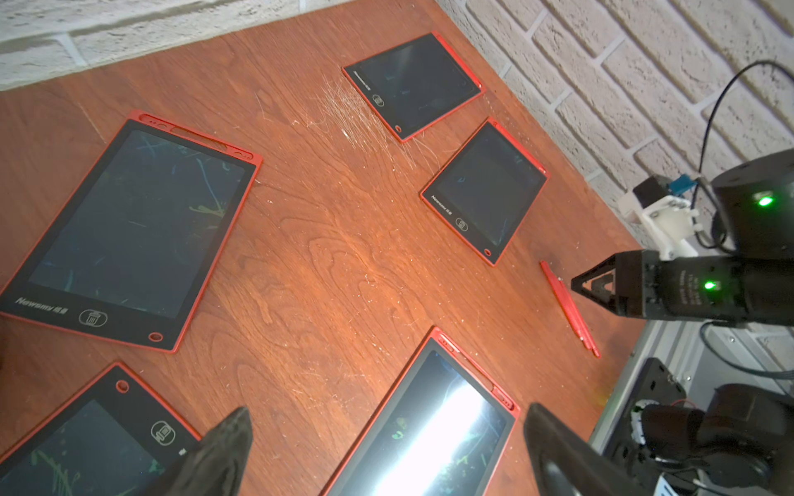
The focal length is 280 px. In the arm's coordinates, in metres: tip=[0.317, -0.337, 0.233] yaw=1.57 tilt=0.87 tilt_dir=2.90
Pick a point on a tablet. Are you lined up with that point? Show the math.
Tablet: at (111, 277)
Where the gripper would land if lowered straight down: (334, 383)
Offset right in the image ≈ -0.214 m
Offset up in the image ≈ 0.088 m
Image right, in the arm's axes = (cos(yaw), sin(yaw)) = (cos(1.57), sin(1.57)) = (0.001, 1.000)
Image up, in the arm's axes = (-sin(yaw), cos(yaw)) = (-1.000, 0.001)
Move = offset right × image right + offset up × image up = -0.214 × (0.001, 1.000) + 0.088 × (-1.000, 0.001) = (-0.088, -0.214) m
Goal = tip + move = (0.317, -0.337) + (-0.088, -0.214) = (0.229, -0.551) m
Length of the move = √((-0.088)² + (-0.214)²) = 0.231 m
Lined up (within 0.02 m)? 0.231 ≥ 0.02, so no
